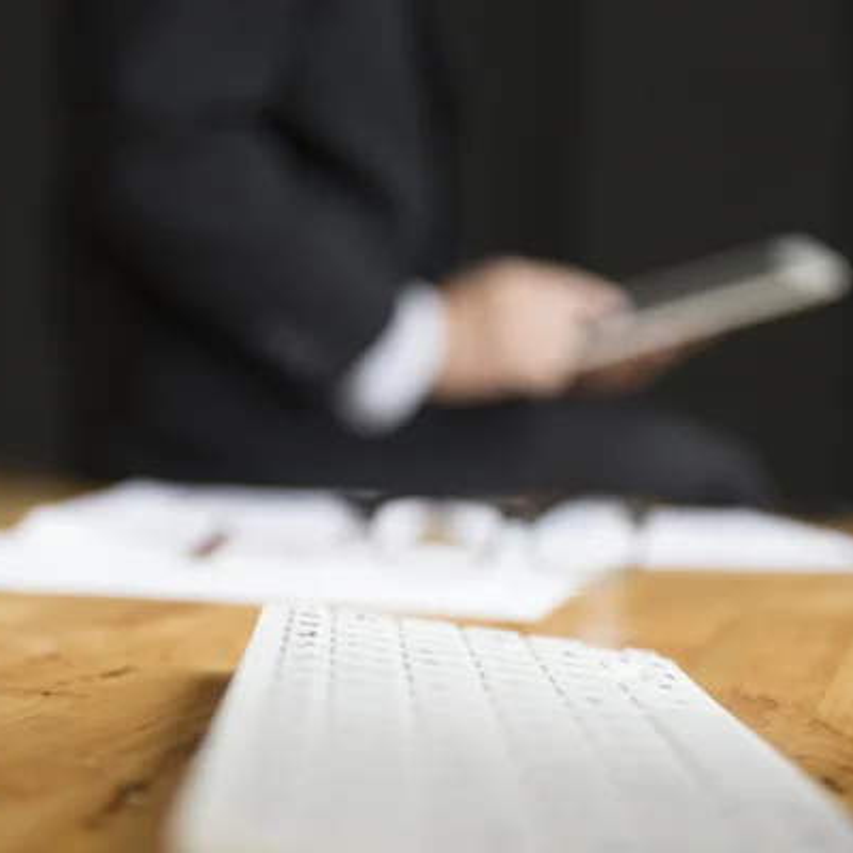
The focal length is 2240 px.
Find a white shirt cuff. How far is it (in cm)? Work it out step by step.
Pixel: (397, 365)
Opposite edges: (359, 431), (438, 291)
Span in pixels = √((438 - 359)² + (431 - 291)²) = 161 px
Real span ≈ 11.0 cm
Distance = focal length × real span / span in pixels = 2240 × 11.0 / 161 = 153.0 cm
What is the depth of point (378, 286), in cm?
151.0
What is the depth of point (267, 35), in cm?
148.9
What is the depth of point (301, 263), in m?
1.493
